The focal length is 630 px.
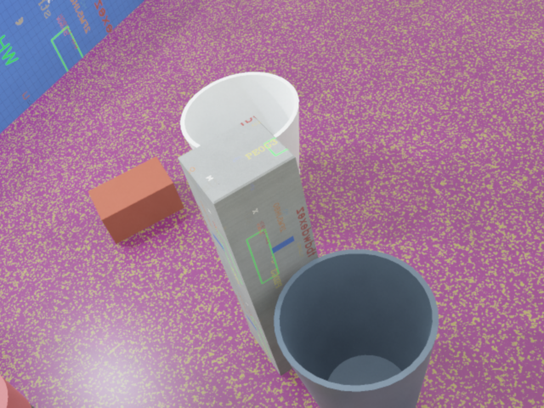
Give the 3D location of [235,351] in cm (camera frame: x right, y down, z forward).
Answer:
(-2.6, 10.5, 44.6)

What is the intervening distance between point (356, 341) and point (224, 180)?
168mm

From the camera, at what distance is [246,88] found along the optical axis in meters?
0.509

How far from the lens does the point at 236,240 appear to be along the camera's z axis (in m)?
0.318

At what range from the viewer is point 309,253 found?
358 millimetres

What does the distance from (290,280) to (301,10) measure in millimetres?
446

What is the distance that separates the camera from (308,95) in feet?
2.015

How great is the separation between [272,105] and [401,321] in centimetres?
21.4

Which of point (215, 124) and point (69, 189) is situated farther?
point (69, 189)

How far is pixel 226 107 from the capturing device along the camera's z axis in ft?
1.693

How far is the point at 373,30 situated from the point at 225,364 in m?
0.394

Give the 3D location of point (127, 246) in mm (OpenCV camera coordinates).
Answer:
(-123, 37, 530)

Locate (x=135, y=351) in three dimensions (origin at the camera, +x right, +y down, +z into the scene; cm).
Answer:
(-10.1, 10.9, 46.0)

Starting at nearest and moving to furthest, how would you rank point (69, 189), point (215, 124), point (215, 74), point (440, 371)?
point (440, 371)
point (215, 124)
point (69, 189)
point (215, 74)

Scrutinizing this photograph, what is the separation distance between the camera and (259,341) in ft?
1.415

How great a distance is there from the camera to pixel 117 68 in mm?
711

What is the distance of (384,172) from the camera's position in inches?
20.89

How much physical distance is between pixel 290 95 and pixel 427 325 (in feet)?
0.713

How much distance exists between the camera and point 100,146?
625mm

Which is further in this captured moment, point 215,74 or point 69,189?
point 215,74

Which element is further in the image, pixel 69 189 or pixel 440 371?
pixel 69 189

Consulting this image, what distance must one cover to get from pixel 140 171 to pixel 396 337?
0.868ft

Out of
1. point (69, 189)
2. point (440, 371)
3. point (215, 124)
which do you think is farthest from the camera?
point (69, 189)
